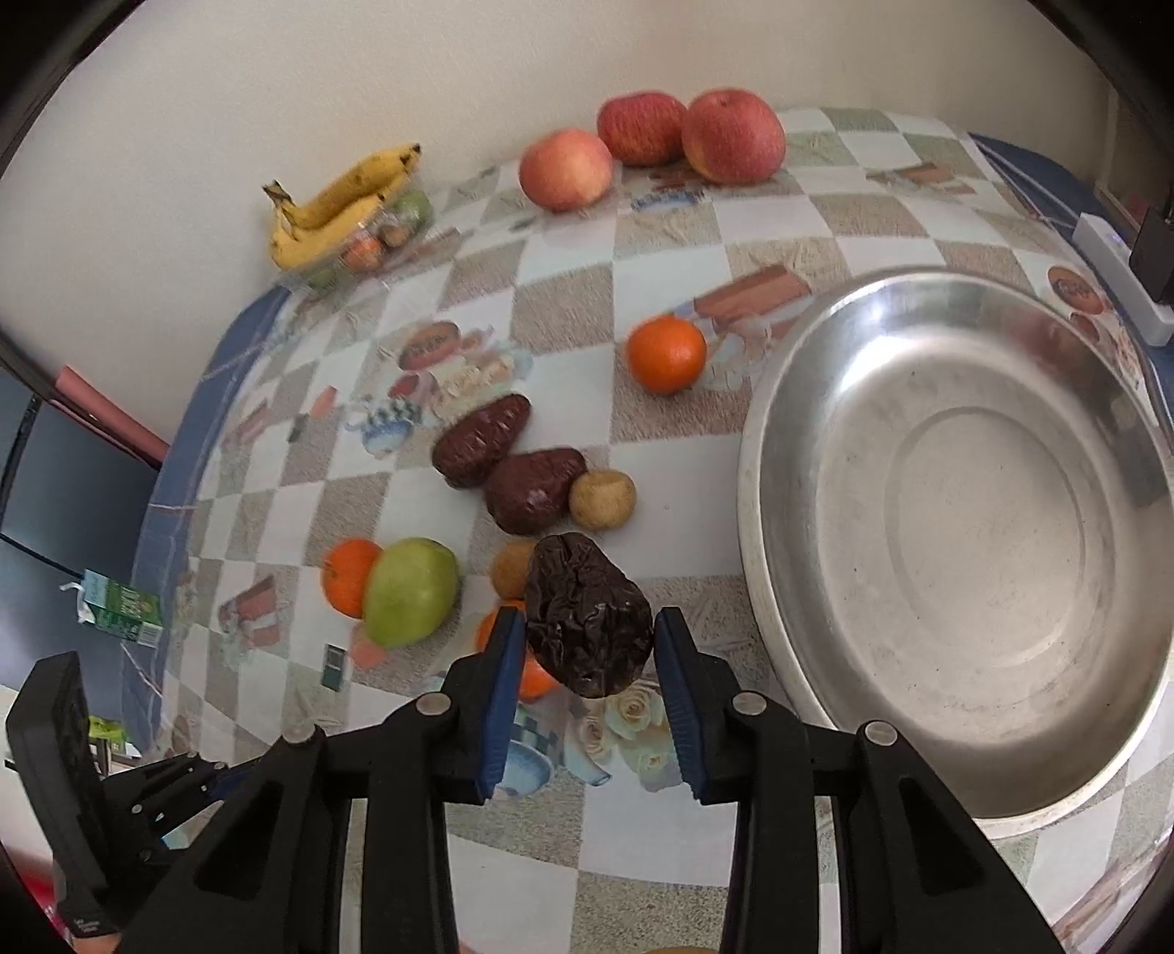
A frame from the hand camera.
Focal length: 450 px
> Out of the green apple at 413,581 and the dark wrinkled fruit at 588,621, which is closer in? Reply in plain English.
The dark wrinkled fruit is in front.
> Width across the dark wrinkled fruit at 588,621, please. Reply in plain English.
roughly 45mm
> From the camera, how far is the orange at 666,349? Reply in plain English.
175mm from the camera.
